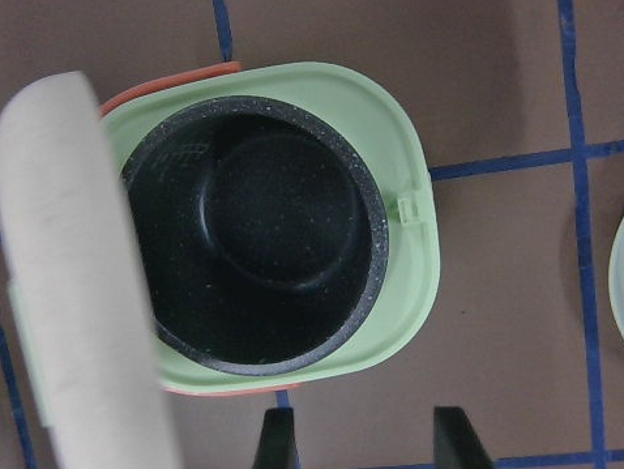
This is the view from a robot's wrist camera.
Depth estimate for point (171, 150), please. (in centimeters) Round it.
Estimated at 33 centimeters.
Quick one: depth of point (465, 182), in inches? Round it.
About 18 inches from the camera.
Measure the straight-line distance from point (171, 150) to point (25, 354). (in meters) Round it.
Around 0.30 meters.
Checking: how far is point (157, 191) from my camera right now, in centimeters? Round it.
35 centimeters.
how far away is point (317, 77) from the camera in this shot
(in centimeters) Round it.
I'd estimate 29 centimeters.
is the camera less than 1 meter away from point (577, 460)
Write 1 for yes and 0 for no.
1
